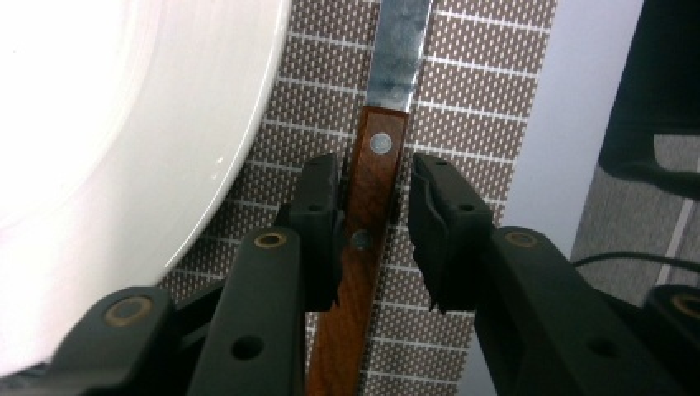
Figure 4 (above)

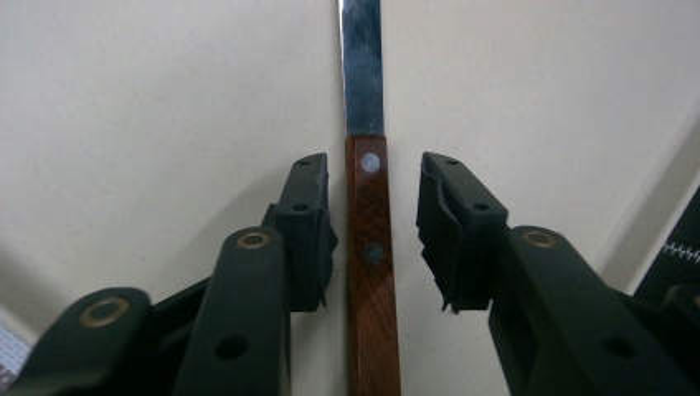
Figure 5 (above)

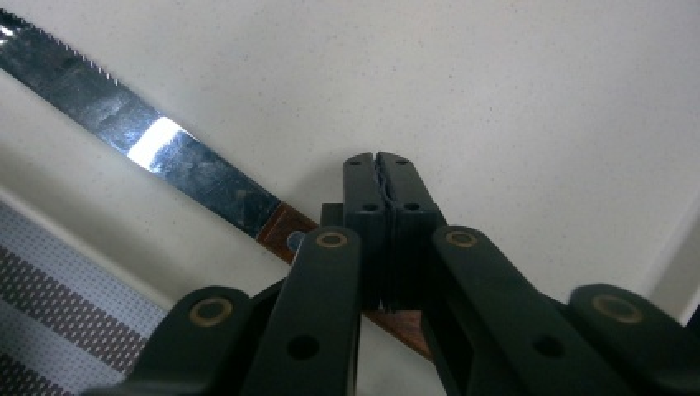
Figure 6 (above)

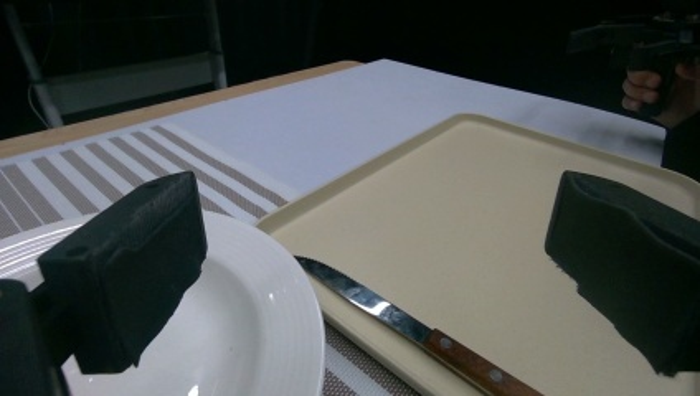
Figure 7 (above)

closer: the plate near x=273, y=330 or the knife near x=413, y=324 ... plate
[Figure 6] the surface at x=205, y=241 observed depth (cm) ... 10.1
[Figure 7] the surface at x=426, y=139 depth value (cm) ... 42.1
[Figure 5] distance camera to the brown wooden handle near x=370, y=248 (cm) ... 10.0
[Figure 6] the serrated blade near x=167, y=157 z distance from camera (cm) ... 9.9
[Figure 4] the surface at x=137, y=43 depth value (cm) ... 9.7
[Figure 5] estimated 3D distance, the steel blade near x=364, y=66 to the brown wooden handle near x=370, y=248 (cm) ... 6.4
